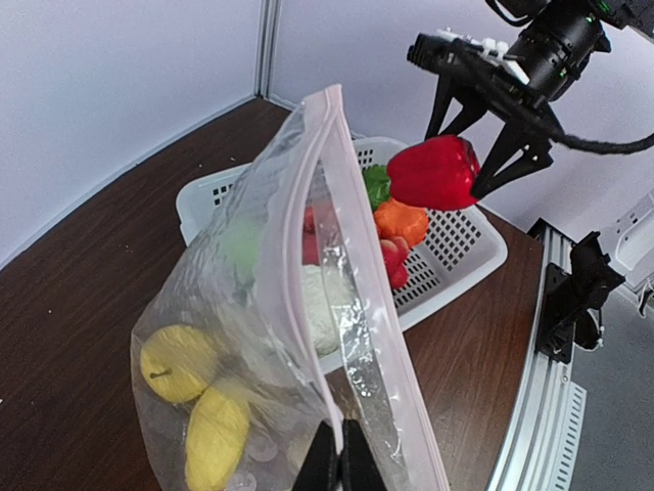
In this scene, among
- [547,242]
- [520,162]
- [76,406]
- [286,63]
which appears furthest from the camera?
[286,63]

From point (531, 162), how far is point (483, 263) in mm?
164

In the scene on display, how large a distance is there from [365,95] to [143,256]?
20.67 inches

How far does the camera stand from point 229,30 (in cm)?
56.8

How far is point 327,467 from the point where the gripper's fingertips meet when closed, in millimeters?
27

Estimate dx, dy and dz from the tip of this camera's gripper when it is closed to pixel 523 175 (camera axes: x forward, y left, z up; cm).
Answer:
(16.6, -15.9, 12.1)

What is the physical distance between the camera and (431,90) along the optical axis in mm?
589

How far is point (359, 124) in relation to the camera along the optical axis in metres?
0.71

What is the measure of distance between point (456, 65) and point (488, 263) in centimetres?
24.7

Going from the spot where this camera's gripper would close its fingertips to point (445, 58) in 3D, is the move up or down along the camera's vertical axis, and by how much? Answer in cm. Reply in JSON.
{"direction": "up", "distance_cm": 18.6}

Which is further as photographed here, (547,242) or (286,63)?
(286,63)

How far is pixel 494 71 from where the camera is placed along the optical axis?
21.4 centimetres

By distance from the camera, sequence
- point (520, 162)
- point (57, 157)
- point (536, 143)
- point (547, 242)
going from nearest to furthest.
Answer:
point (536, 143)
point (520, 162)
point (57, 157)
point (547, 242)

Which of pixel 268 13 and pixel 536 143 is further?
pixel 268 13

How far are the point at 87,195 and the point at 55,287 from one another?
7.16 inches

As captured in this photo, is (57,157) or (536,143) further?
(57,157)

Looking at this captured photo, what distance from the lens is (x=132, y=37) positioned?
1.308 feet

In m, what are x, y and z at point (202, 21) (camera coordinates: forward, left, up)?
(0.500, 0.245, 0.428)

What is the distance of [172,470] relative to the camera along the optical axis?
25.8cm

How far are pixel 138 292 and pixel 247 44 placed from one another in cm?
56.7

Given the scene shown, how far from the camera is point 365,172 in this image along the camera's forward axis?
0.52 m

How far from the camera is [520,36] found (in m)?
0.23

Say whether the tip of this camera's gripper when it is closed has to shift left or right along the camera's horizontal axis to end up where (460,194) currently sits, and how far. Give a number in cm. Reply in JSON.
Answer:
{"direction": "right", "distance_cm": 10.5}

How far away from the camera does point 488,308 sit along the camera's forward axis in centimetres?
47.4

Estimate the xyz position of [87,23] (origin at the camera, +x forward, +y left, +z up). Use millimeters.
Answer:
(318, 349, 326)

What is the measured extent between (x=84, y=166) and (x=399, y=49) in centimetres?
59.7

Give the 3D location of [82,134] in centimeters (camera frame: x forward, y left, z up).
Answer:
(41.6, 39.9, 19.0)
